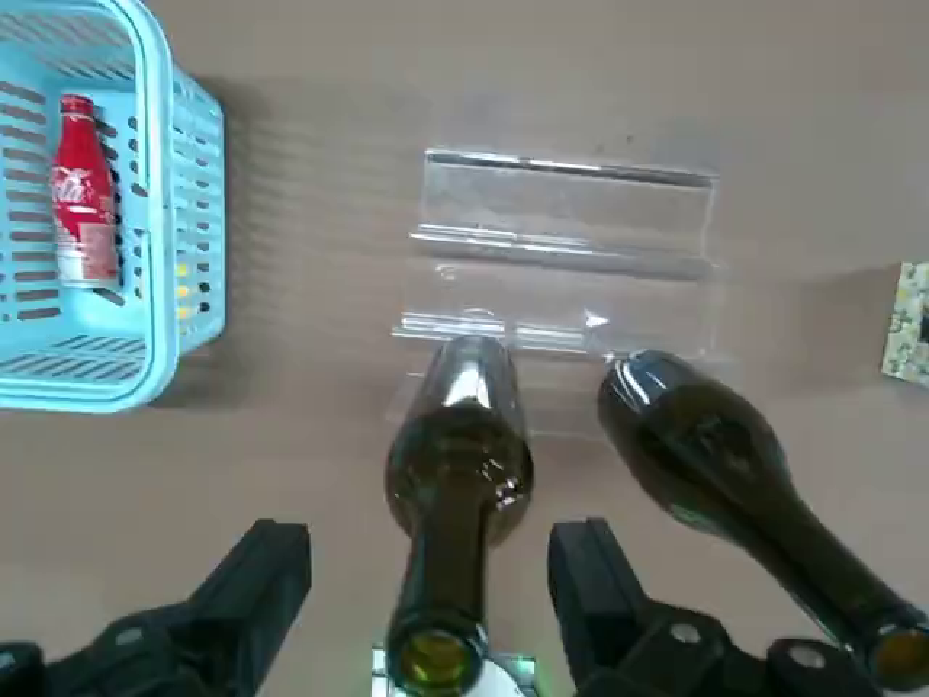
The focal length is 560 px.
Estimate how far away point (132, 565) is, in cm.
66.7
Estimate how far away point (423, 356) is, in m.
0.61
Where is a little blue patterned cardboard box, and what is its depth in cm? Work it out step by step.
Location: (905, 362)
Edges: (905, 263), (905, 379)
Span in pixels = 379 - 263 = 116 px
Physical span ≈ 12.1 cm
Depth = focal length · physical span / span in pixels = 560 · 12.1 / 116 = 58.4 cm
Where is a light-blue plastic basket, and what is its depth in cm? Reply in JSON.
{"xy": [92, 352], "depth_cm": 54.2}
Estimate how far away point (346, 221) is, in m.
0.59
